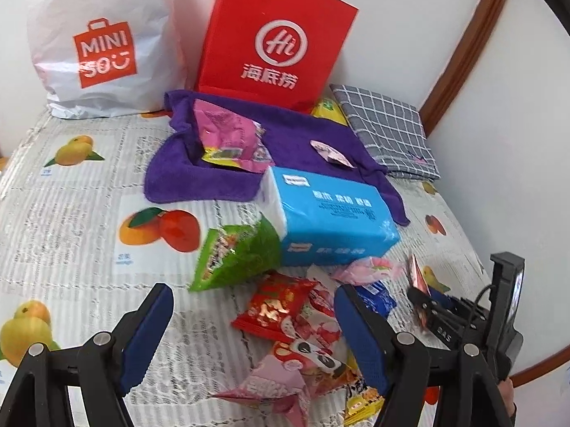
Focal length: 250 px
Input: The green packet at 236,253 — how wide is it in reality?
Output: 5.4 cm.
Input: Tell me: the pink snack pack at 231,142 or the grey checked cloth at 386,125, which is nearer the camera?
Output: The pink snack pack.
Input: I'm curious how long the green packet at 236,253 is.
Output: 7.7 cm.
Input: Say how far the pink snack pack at 231,142 is from the grey checked cloth at 386,125.
Output: 45.7 cm.
